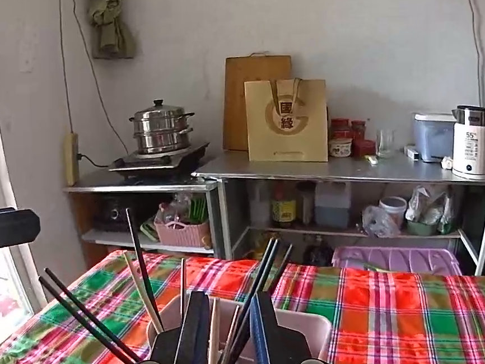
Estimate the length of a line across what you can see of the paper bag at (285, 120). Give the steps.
True span: about 30.5 cm
Edges: (247, 122), (326, 119)
Span in pixels = sqrt((326 - 247)^2 + (122 - 119)^2) = 79 px
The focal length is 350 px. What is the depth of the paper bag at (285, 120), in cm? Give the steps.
Depth = focal length * true span / span in pixels = 350 * 30.5 / 79 = 135.1 cm
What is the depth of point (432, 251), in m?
1.28
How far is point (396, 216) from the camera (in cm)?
134.9
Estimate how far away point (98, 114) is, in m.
1.59
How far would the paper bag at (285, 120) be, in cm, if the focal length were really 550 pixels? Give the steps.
Depth = focal length * true span / span in pixels = 550 * 30.5 / 79 = 212.3 cm
